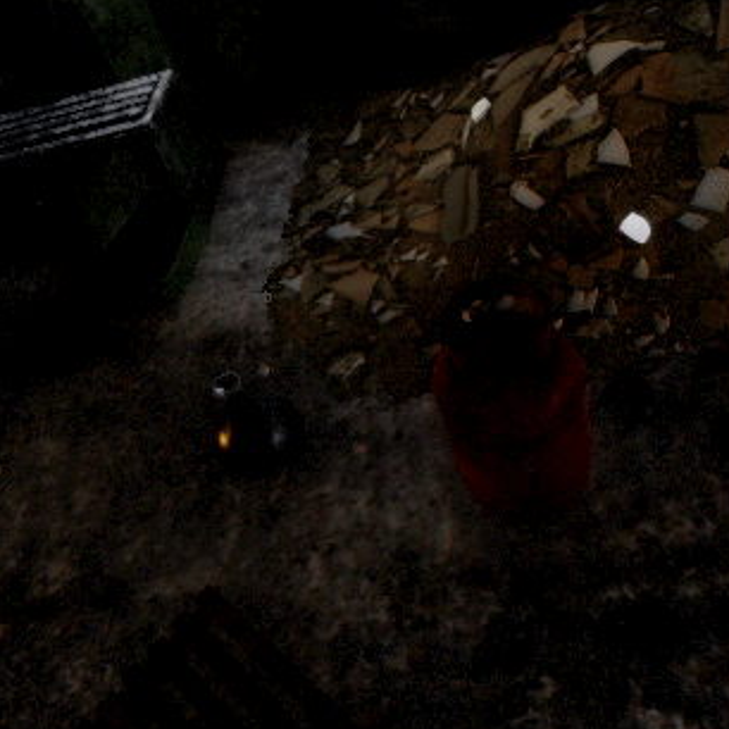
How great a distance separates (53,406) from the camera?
3972 mm

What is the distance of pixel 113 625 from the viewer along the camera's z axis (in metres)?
3.03

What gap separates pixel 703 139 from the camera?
3.29 meters

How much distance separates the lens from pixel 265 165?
16.3 feet

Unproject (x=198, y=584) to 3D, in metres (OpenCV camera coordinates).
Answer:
(-0.66, 0.86, 3.05)

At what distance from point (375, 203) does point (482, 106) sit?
2.58ft

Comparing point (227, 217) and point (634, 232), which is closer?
point (634, 232)

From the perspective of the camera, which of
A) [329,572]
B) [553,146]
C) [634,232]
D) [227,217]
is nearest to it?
[329,572]

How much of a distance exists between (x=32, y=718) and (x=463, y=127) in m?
3.44

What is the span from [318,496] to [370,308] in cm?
106

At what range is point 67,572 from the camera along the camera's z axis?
3.25 meters

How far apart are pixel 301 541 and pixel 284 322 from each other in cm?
125

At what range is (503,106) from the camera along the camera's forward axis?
4.00 metres

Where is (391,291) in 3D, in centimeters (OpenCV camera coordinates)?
(13, -37, 378)

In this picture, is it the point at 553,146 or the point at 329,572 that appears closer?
the point at 329,572

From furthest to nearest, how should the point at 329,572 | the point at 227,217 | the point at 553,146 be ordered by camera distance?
the point at 227,217 → the point at 553,146 → the point at 329,572

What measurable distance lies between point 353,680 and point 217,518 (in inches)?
36.3

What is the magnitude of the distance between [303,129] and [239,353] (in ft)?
6.66

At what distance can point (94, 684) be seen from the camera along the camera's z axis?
289 cm

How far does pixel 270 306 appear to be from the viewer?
13.1 feet

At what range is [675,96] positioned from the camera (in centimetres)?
334

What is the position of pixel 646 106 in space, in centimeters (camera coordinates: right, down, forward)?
(125, -116, 337)
